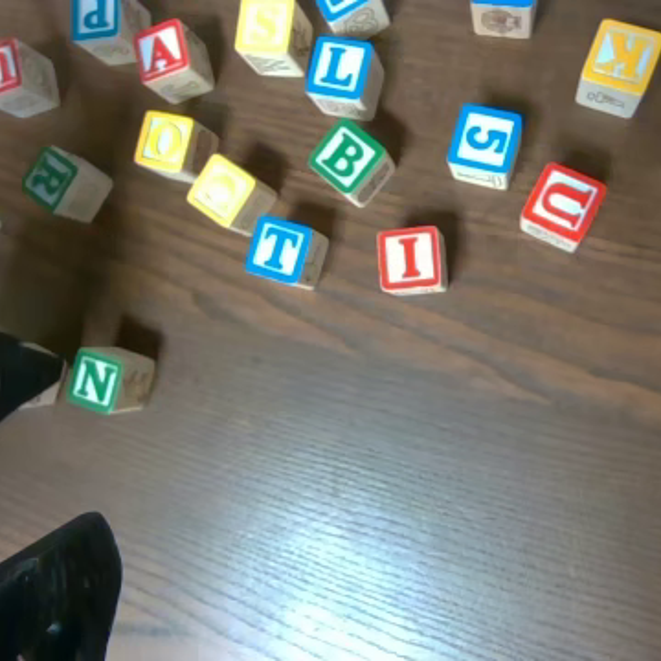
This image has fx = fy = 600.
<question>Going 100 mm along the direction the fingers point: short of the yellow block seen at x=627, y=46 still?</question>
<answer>yep</answer>
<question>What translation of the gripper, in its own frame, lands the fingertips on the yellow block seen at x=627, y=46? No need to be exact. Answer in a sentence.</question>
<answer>It's 10 cm to the right, 8 cm up and 23 cm forward in the gripper's frame.</answer>
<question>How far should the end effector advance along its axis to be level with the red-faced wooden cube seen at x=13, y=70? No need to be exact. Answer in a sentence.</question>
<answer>To be level with the red-faced wooden cube seen at x=13, y=70, the gripper must still advance 29 cm.</answer>
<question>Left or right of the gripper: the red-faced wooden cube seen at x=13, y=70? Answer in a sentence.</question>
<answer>Measured against the claw, the red-faced wooden cube seen at x=13, y=70 lies left.</answer>
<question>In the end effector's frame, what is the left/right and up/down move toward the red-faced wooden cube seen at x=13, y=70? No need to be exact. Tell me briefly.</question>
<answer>Go 22 cm to the left and 6 cm up.</answer>
